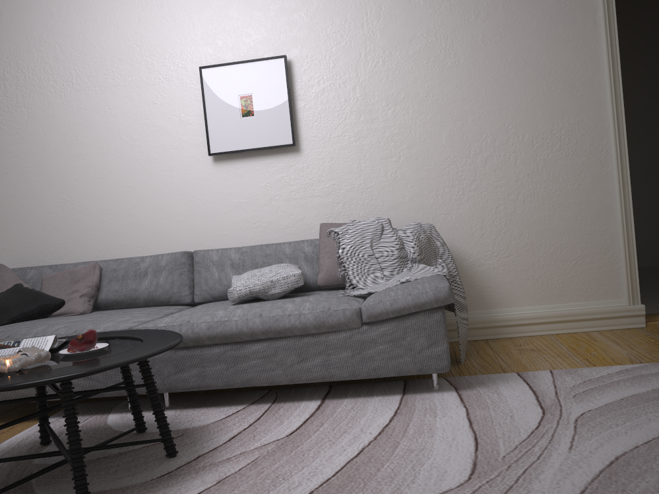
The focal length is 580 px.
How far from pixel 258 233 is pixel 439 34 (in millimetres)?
1705

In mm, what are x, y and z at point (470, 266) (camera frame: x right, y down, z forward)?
(888, 121, 3662)

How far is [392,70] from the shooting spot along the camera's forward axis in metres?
3.68

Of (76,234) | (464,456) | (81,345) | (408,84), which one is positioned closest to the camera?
(464,456)

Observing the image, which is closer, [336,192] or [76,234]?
[336,192]

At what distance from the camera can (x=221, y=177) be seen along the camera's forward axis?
153 inches

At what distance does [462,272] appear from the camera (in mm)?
3671

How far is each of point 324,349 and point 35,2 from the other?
3200 mm

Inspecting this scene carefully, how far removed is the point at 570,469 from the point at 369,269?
1.66m

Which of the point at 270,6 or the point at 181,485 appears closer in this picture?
the point at 181,485

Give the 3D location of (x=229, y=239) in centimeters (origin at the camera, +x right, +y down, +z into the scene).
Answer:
(-66, -5, 389)

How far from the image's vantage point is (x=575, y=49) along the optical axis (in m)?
3.51

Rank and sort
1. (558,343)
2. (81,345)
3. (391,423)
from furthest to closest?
(558,343) > (391,423) > (81,345)

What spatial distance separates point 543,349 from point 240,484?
2027mm

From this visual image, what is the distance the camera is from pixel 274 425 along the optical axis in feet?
7.94

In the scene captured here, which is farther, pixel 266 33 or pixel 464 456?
pixel 266 33

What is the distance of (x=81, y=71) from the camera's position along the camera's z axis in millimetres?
3995

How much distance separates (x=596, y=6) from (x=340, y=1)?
1.56 meters

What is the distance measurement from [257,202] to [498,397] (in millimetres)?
2058

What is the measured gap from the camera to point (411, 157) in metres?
3.69

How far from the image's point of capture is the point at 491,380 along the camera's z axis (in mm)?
2702

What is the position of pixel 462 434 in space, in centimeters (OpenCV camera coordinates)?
(48, 67, 208)

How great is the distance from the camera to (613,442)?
1865 millimetres
